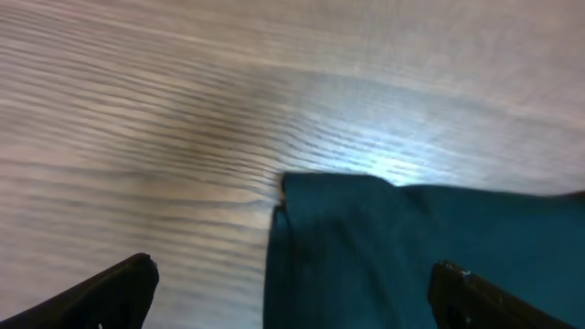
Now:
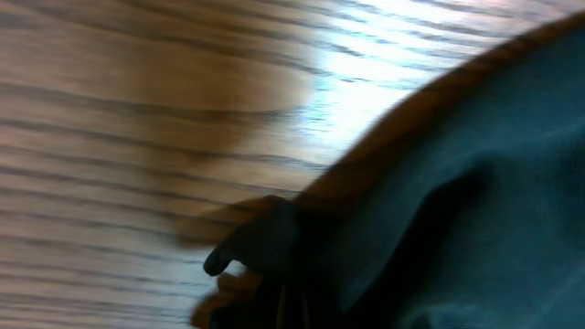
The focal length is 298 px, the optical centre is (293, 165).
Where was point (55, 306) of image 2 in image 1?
out of view
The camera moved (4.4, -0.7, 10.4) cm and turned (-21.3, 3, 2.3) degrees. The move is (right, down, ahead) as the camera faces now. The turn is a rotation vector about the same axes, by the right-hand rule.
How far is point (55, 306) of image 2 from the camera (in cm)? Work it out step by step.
In image 1: out of view, so can't triangulate
Depth by eye ~ 9.4 cm
